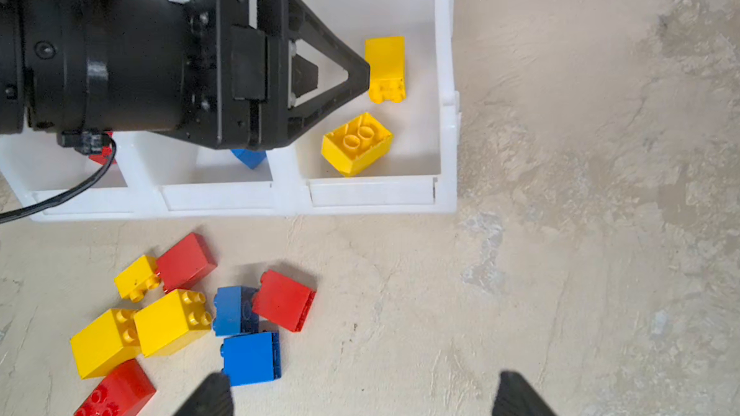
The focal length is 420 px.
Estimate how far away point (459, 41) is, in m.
0.372
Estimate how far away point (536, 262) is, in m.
0.304
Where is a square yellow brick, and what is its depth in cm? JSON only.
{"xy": [173, 322], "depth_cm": 31.2}
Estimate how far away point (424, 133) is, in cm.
35.0
